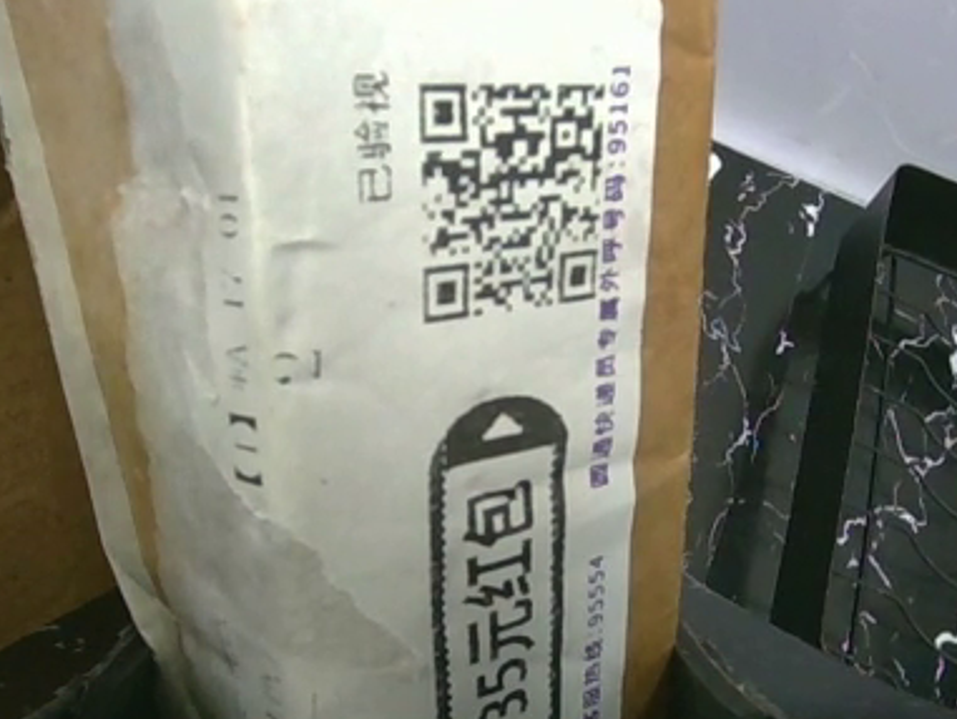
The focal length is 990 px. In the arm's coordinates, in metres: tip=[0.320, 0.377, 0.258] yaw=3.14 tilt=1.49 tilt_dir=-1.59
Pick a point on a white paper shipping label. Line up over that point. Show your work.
White paper shipping label: pixel (380, 225)
Going straight down, the gripper lands at: (410, 533)
Error right in the picture ≈ -0.012 m
Error up in the picture ≈ -0.024 m (measured parallel to the ground, though from here the point appears above the landing spot)
Picture right, in the arm's axes = (cos(yaw), sin(yaw)) = (cos(3.14), sin(3.14)) = (-1.000, 0.002)
Picture up, in the arm's axes = (-sin(yaw), cos(yaw)) = (-0.002, -1.000)
Move = error right * picture right + error up * picture up = -0.012 * (-1.000, 0.002) + (-0.024) * (-0.002, -1.000) = (0.012, 0.024) m
New position = tip + move = (0.320, 0.377) + (0.012, 0.024) = (0.332, 0.401) m
Distance to move = sqrt(0.012^2 + 0.024^2) = 0.027 m
Lined up to begin with (within 0.02 m)? 0.027 >= 0.02, so no
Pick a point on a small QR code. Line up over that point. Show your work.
Small QR code: pixel (508, 149)
Going straight down, the gripper lands at: (410, 533)
Error right in the picture ≈ -0.004 m
Error up in the picture ≈ -0.017 m (measured parallel to the ground, though from here the point appears above the landing spot)
Picture right, in the arm's axes = (cos(yaw), sin(yaw)) = (cos(3.14), sin(3.14)) = (-1.000, 0.002)
Picture up, in the arm's axes = (-sin(yaw), cos(yaw)) = (-0.002, -1.000)
Move = error right * picture right + error up * picture up = -0.004 * (-1.000, 0.002) + (-0.017) * (-0.002, -1.000) = (0.004, 0.017) m
New position = tip + move = (0.320, 0.377) + (0.004, 0.017) = (0.324, 0.394) m
Distance to move = sqrt(0.004^2 + 0.017^2) = 0.017 m
Lined up to begin with (within 0.02 m)? 0.017 < 0.02, so yes
